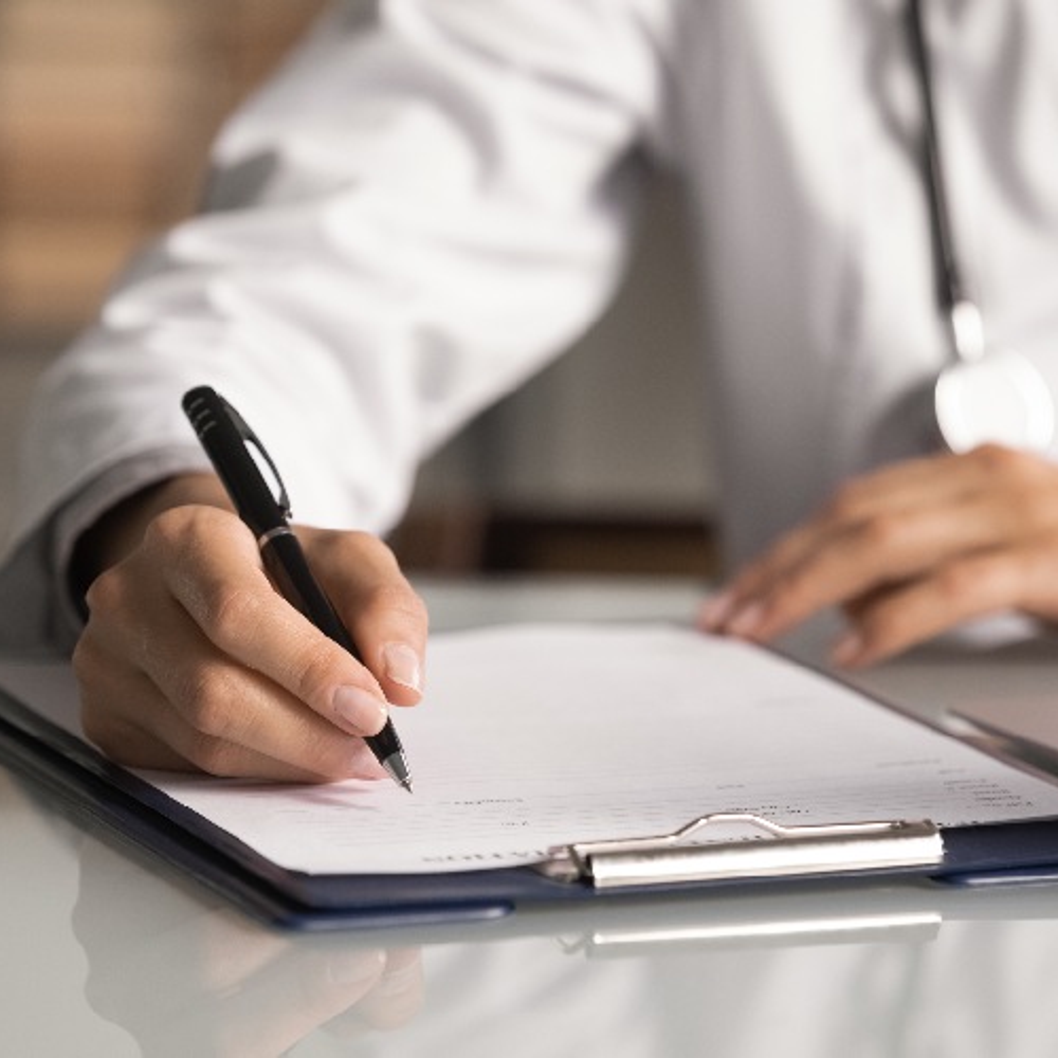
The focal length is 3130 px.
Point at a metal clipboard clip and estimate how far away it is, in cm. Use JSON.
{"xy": [748, 851], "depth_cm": 76.5}
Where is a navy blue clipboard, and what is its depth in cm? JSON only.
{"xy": [466, 889], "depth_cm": 74.3}
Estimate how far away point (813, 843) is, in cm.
77.2
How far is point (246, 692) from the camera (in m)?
0.822
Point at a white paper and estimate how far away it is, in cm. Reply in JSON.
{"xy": [602, 752], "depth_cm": 87.7}
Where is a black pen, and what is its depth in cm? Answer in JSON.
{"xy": [276, 534], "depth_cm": 87.9}
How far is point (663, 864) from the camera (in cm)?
76.0
